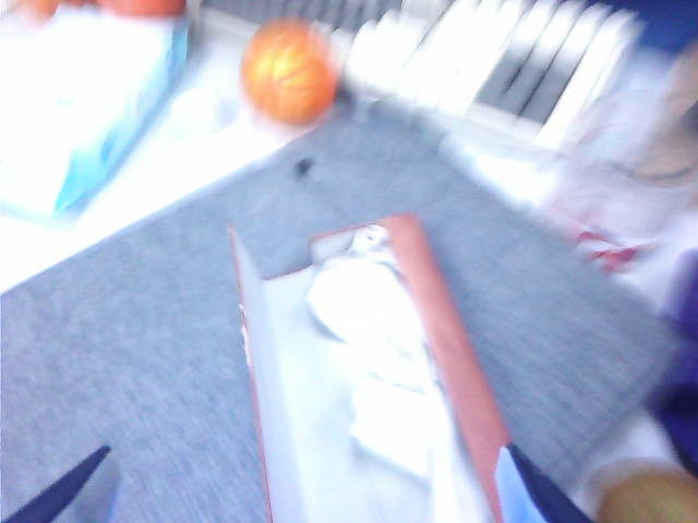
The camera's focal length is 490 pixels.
What's nearer the camera in this picture, the spot at pixel (x=81, y=201) or the spot at pixel (x=578, y=484)?
A) the spot at pixel (x=81, y=201) B) the spot at pixel (x=578, y=484)
Answer: B
What's nearer the camera in this picture, the spot at pixel (x=7, y=453) or the spot at pixel (x=448, y=87)?
A) the spot at pixel (x=448, y=87) B) the spot at pixel (x=7, y=453)
Answer: B
What's nearer the camera in this picture, the spot at pixel (x=590, y=430) or the spot at pixel (x=343, y=100)?
A) the spot at pixel (x=590, y=430) B) the spot at pixel (x=343, y=100)
Answer: A
What's the distance from my viewpoint to the spot at pixel (x=576, y=336)?
A) 10.3 in B) 21.7 in
Answer: A
What's the as-the-crow-flies distance from the spot at pixel (x=448, y=87) to the spot at pixel (x=576, y=336)?
A) 8.5 in B) 17.0 in
Answer: A
Any idea how far the spot at pixel (x=590, y=430) is from the spot at pixel (x=578, y=484)?
Answer: 1.0 in
